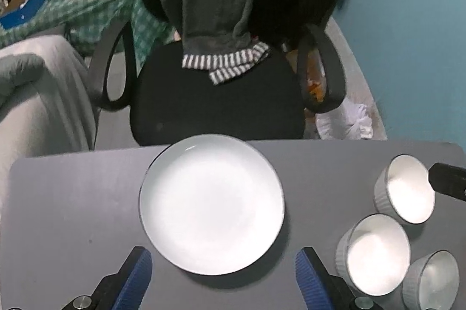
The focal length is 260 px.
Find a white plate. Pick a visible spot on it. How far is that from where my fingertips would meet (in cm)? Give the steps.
Where the fingertips would meet: pixel (222, 250), depth: about 13.1 cm
White plate: pixel (210, 203), depth: about 34.5 cm
Forward = object depth - fingertip depth = 34.5 - 13.1 = 21.4 cm
Right of the fingertips: about -1.6 cm
Down from the fingertips: about -0.6 cm
Distance = sqrt(forward^2 + right^2 + down^2) = sqrt(21.4^2 + (-1.6)^2 + (-0.6)^2) = 21.5 cm
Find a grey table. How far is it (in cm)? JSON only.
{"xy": [75, 219], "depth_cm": 34.0}
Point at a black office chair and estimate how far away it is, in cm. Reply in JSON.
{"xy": [217, 112], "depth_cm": 65.7}
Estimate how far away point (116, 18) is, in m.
1.085
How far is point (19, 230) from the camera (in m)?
0.324
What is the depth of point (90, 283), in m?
0.315
